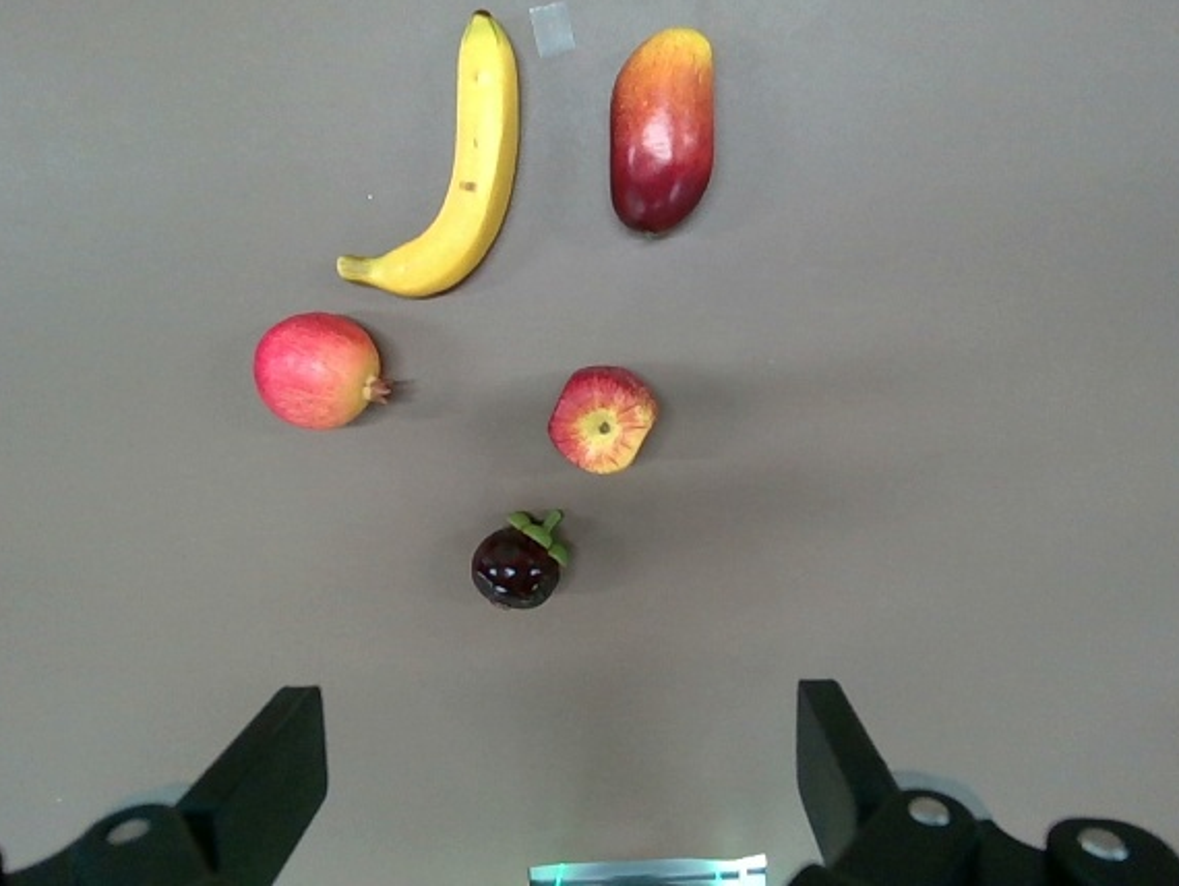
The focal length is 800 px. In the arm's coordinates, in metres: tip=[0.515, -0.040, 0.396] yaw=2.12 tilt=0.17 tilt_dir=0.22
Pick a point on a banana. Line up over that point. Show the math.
Banana: at (441, 255)
Spot straight below the gripper: (633, 343)
Offset right in the image ~ -0.120 m
Offset up in the image ~ 0.064 m
Image right, in the arm's axes = (cos(yaw), sin(yaw)) = (cos(2.12), sin(2.12)) = (-0.522, 0.853)
Image up, in the arm's axes = (-sin(yaw), cos(yaw)) = (-0.853, -0.522)
Move = offset right * image right + offset up * image up = -0.120 * (-0.522, 0.853) + 0.064 * (-0.853, -0.522) = (0.008, -0.136) m
Target = tip + move = (0.515, -0.040) + (0.008, -0.136) = (0.523, -0.176) m
Length of the move = sqrt(0.008**2 + (-0.136)**2) = 0.136 m
Lined up before the move (within 0.02 m)? 0.136 >= 0.02, so no
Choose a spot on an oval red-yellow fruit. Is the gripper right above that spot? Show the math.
Oval red-yellow fruit: at (662, 100)
Spot straight below the gripper: (633, 343)
Offset right in the image ~ 0.021 m
Offset up in the image ~ 0.153 m
Image right, in the arm's axes = (cos(yaw), sin(yaw)) = (cos(2.12), sin(2.12)) = (-0.522, 0.853)
Image up, in the arm's axes = (-sin(yaw), cos(yaw)) = (-0.853, -0.522)
Move = offset right * image right + offset up * image up = 0.021 * (-0.522, 0.853) + 0.153 * (-0.853, -0.522) = (-0.141, -0.062) m
Target = tip + move = (0.515, -0.040) + (-0.141, -0.062) = (0.374, -0.102) m
Length of the move = sqrt((-0.141)**2 + (-0.062)**2) = 0.154 m
Lined up (within 0.02 m)? 0.154 >= 0.02, so no
